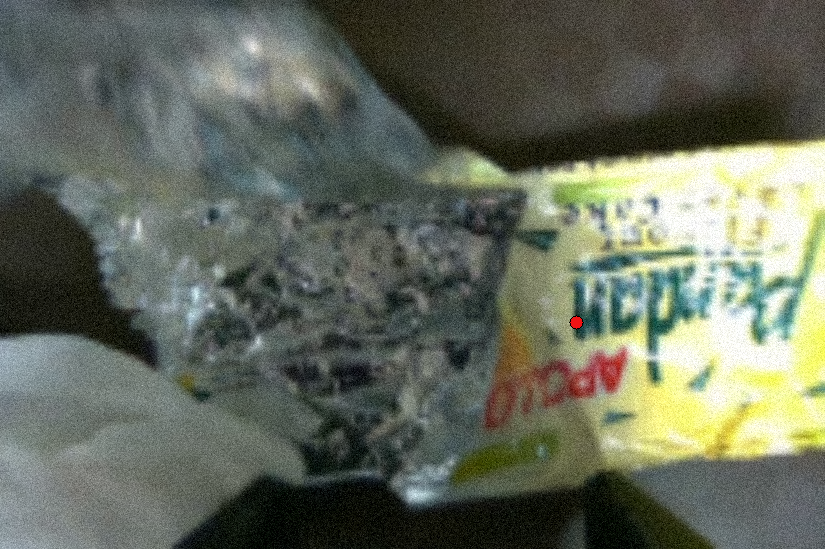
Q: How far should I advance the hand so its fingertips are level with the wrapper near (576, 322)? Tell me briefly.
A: 0.9 cm.
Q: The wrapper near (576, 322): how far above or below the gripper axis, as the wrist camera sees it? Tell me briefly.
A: Roughly 3.0 cm up.
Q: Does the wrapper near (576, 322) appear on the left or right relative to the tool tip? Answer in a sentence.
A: Pretty sure it's right.
